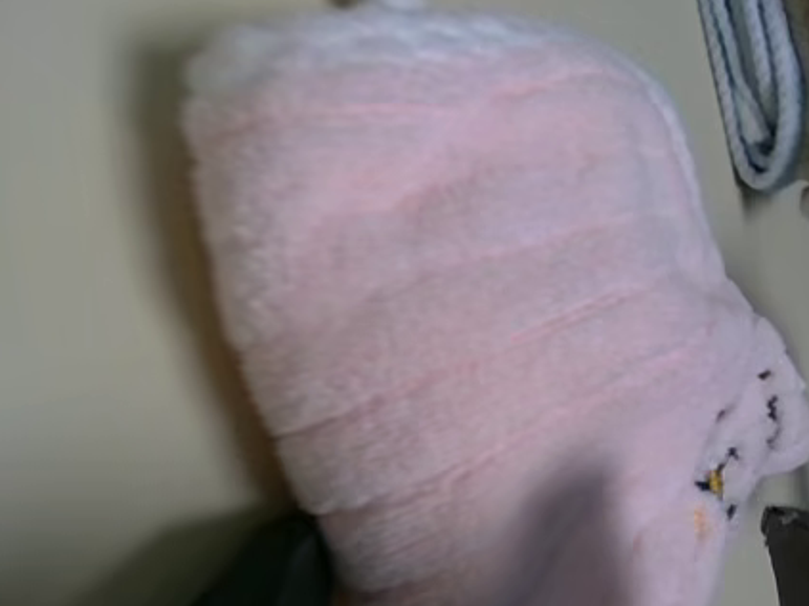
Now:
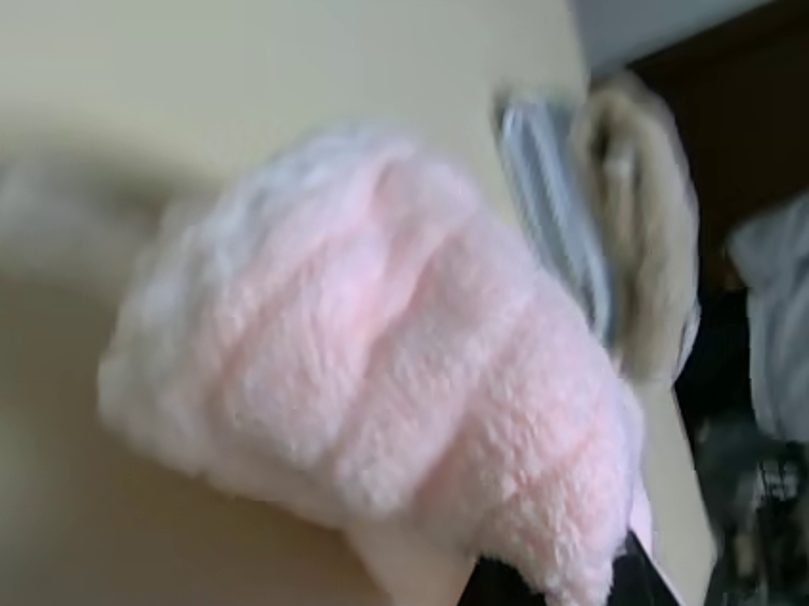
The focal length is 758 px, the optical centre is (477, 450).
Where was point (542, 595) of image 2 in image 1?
moved
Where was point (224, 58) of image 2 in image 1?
out of view
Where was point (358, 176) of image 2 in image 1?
moved
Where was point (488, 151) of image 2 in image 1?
out of view
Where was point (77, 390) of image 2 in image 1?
hidden
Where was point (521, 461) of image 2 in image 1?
moved
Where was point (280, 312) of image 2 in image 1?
moved
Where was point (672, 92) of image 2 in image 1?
out of view
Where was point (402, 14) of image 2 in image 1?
out of view
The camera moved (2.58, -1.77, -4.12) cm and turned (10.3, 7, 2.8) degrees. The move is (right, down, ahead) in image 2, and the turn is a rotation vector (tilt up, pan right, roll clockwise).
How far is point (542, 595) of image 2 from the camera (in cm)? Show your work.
In image 1: it moved, so can't triangulate
Depth by eye ≈ 9.0 cm
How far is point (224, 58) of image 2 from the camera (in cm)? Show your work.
In image 1: out of view, so can't triangulate
Depth by eye ≈ 22.8 cm
